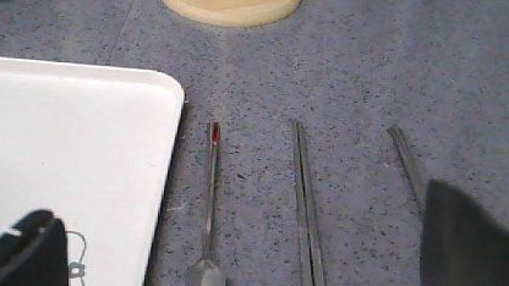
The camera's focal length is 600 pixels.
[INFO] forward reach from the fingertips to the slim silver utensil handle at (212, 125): 31.5 centimeters
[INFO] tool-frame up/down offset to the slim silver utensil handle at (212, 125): down: 11.7 centimeters
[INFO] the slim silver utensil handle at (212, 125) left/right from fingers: left: 2.4 centimeters
